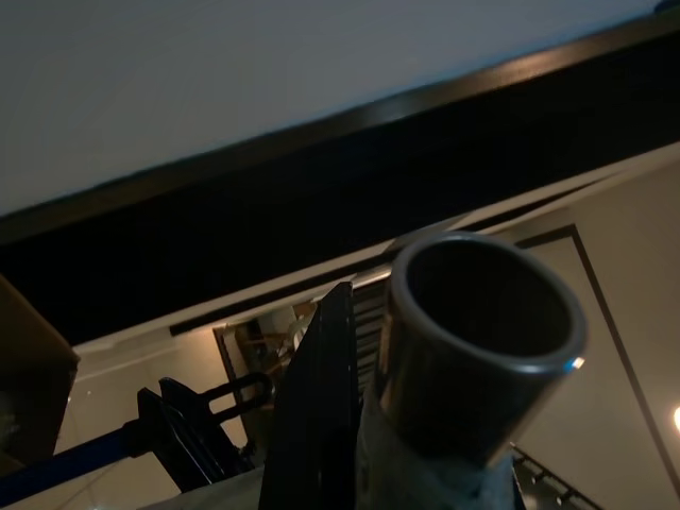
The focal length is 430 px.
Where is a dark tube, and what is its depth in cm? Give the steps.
Location: (485, 328)
Endpoints: (389, 422), (533, 257)
Apparent size = √((533 − 389)² + (422 − 257)²) = 219 px
Real size ≈ 3.4 cm
Distance from the camera = focal length × real size / apparent size = 430 × 3.4 / 219 = 6.7 cm
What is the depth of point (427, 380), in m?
0.06
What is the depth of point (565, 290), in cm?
6.3
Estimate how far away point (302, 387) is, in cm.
7.2
